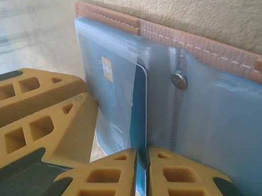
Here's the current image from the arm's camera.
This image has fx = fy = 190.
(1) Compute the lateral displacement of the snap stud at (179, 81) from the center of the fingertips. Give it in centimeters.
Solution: Something like 1.2cm to the right.
